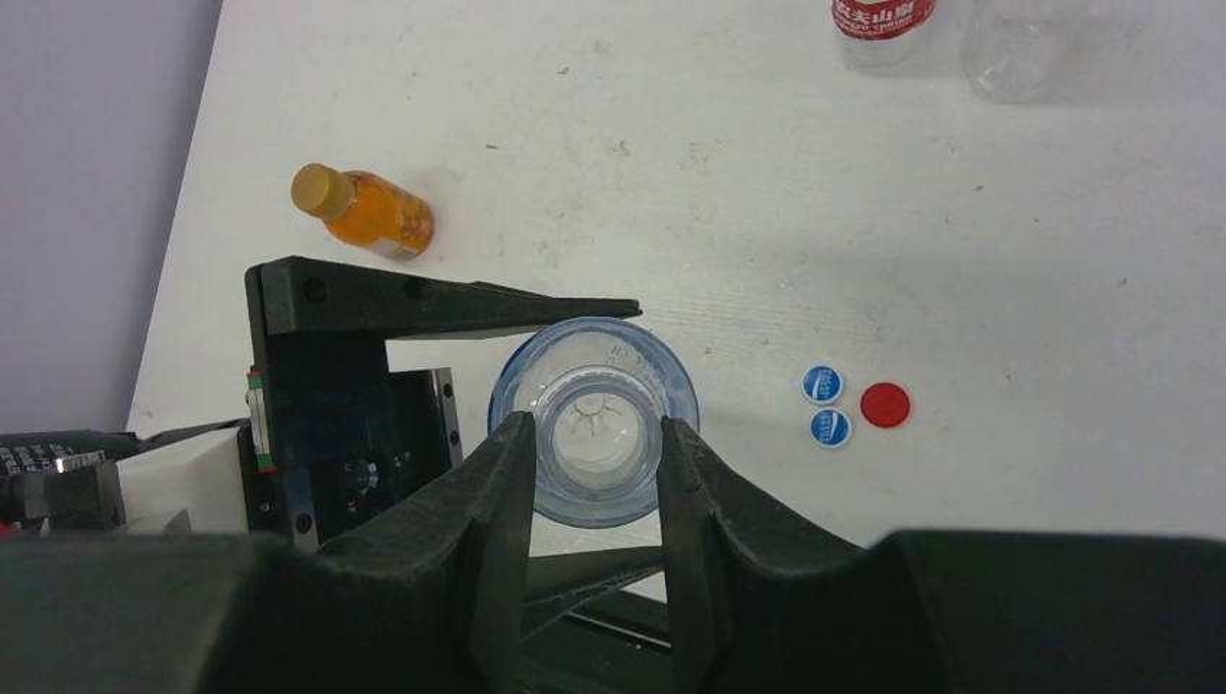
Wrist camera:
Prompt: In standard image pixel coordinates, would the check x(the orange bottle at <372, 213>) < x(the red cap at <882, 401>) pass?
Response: Yes

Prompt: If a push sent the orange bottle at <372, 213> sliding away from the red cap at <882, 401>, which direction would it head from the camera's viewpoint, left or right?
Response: Left

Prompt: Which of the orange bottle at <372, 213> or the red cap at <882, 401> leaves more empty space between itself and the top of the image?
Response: The red cap

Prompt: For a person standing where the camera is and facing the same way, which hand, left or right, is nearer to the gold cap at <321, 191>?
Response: Left

